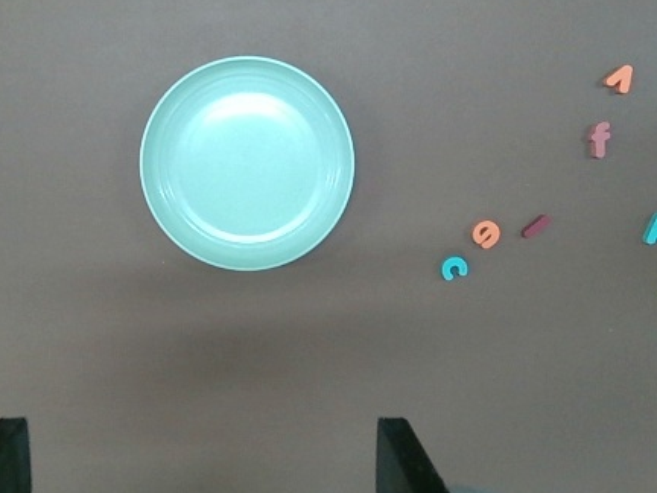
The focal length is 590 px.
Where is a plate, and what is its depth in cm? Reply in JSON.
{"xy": [245, 154], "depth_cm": 55.8}
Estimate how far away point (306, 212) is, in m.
0.561
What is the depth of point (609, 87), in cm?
54.7
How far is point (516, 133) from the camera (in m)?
0.555
